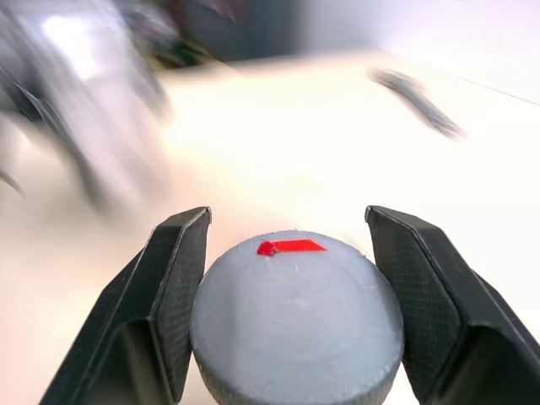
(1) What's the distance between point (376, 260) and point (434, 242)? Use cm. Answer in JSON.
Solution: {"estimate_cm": 2.3}
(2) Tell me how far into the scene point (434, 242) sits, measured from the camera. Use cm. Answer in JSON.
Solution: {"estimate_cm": 7.0}
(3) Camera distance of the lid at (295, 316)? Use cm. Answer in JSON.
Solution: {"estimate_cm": 6.9}
